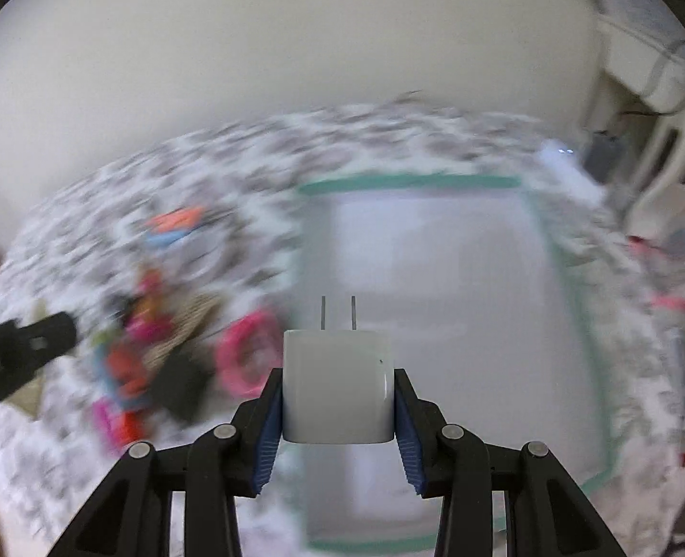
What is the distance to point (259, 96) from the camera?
16.46 inches

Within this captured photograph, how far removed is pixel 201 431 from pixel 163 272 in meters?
0.171

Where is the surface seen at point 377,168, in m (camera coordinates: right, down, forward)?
(0.041, -0.127, 0.322)

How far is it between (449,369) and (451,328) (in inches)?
1.30

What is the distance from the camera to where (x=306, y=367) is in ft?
0.330

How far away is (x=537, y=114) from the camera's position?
417mm

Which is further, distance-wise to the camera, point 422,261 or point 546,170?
point 546,170

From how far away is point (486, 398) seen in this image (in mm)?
187

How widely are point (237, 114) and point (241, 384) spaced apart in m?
0.445

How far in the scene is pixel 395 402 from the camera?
9.8cm

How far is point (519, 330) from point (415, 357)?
9.6 centimetres

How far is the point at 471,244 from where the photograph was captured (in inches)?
10.15

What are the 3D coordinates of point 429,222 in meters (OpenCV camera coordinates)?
(0.084, -0.054, 0.273)

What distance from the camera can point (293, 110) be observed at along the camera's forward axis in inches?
16.39

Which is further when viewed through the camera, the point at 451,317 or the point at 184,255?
the point at 184,255

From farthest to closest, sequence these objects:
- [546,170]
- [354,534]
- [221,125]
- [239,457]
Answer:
1. [221,125]
2. [546,170]
3. [354,534]
4. [239,457]

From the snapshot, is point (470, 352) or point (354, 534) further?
point (470, 352)

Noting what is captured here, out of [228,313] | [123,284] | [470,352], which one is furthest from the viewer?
[123,284]

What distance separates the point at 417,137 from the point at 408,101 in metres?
0.139

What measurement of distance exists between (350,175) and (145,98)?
1.422 ft

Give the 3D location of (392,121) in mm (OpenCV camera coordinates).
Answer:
(72, -228, 379)

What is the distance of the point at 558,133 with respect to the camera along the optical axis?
441 millimetres

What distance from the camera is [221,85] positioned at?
0.390 meters
